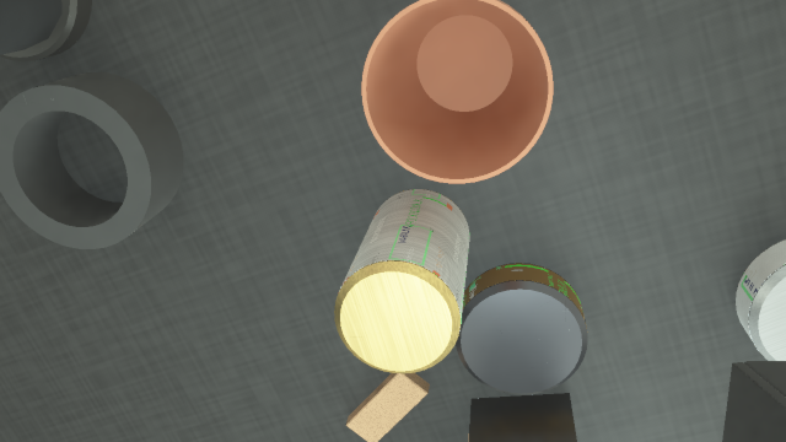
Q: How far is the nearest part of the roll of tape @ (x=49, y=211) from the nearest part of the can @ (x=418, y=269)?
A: 13.5 cm.
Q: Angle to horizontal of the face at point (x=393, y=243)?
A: 90°.
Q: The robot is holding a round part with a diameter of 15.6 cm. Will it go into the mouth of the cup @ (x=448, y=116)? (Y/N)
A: N.
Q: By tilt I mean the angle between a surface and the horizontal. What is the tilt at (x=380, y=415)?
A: 0°.
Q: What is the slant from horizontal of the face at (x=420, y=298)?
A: 0°.
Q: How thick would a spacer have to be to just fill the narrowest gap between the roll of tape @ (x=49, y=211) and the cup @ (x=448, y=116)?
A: 15.1 cm.
